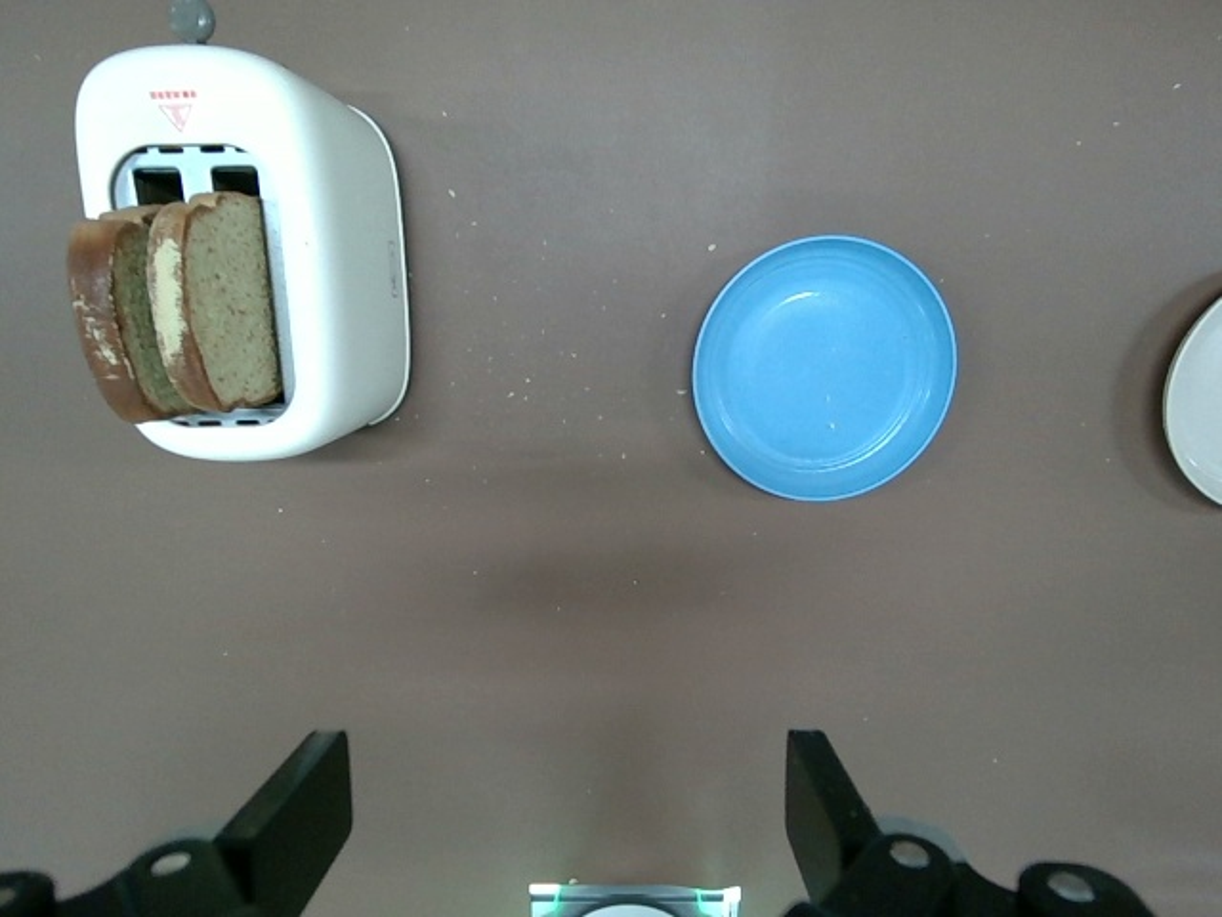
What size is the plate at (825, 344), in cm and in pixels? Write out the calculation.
Real span ≈ 19.6 cm
Edges: (824, 237), (824, 499)
Apparent span = 499 - 237 = 262 px
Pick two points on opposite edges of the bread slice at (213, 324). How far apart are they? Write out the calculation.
Real span ≈ 10.2 cm
Edges: (198, 196), (224, 410)
Apparent span = sqrt((224 - 198)^2 + (410 - 196)^2) = 216 px
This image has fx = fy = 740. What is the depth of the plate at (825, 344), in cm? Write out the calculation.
Depth = focal length * real span / apparent span = 740 * 19.6 / 262 = 55.4 cm
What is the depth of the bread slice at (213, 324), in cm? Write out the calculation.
Depth = focal length * real span / apparent span = 740 * 10.2 / 216 = 34.9 cm
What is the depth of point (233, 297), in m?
0.37
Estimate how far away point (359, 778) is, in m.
0.66
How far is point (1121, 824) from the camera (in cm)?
67.2
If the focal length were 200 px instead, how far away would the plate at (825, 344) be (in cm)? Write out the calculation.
Depth = focal length * real span / apparent span = 200 * 19.6 / 262 = 15.0 cm
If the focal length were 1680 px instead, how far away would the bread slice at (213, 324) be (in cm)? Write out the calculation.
Depth = focal length * real span / apparent span = 1680 * 10.2 / 216 = 79.3 cm
